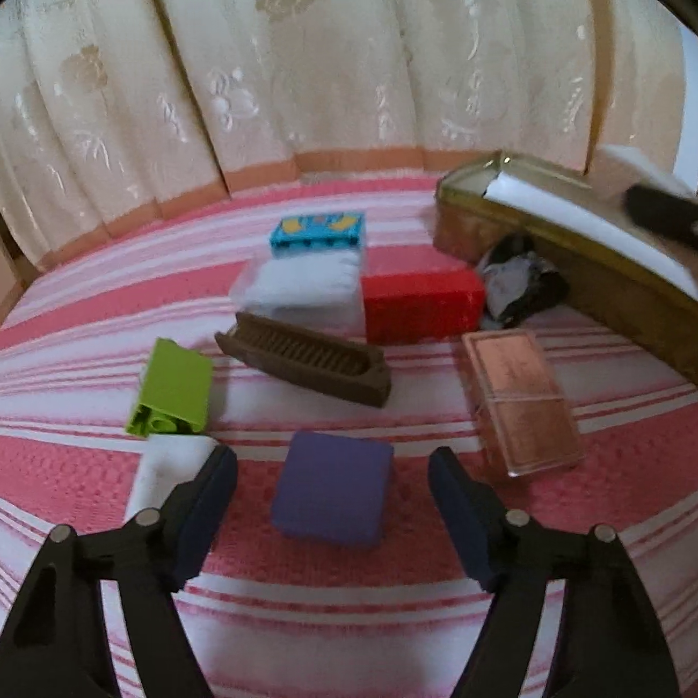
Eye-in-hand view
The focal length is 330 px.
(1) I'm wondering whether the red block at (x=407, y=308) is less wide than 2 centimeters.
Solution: no
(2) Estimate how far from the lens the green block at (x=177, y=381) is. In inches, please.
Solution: about 5.2 inches
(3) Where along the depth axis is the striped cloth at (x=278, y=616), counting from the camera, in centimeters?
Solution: about 9.5 centimeters
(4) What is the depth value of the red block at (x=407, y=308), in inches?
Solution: about 6.2 inches
